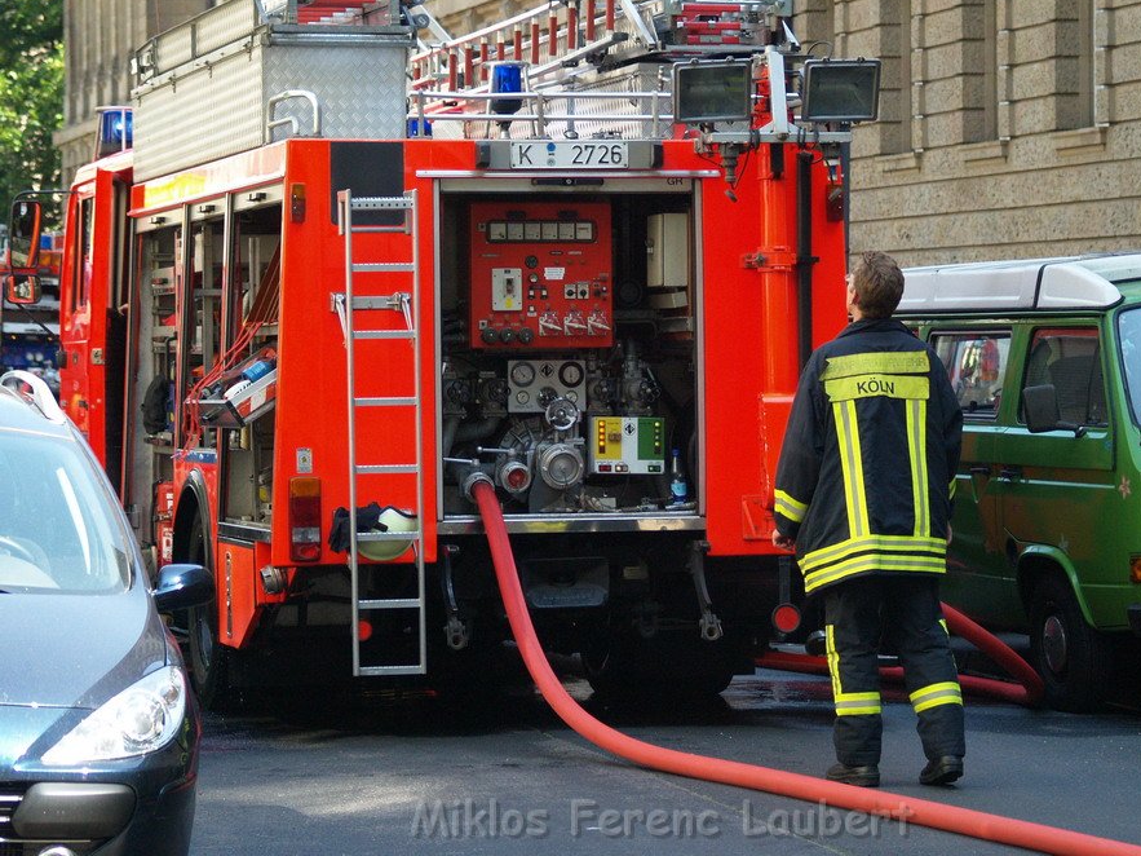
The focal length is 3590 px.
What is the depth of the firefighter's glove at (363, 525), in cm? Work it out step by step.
Edge pixels: (331, 528), (387, 528)
Physical size ≈ 22.0 cm
Size in pixels = 387 - 331 = 56 px
Distance from the camera = focal length · physical size / size in pixels = 3590 · 22.0 / 56 = 1410.4 cm
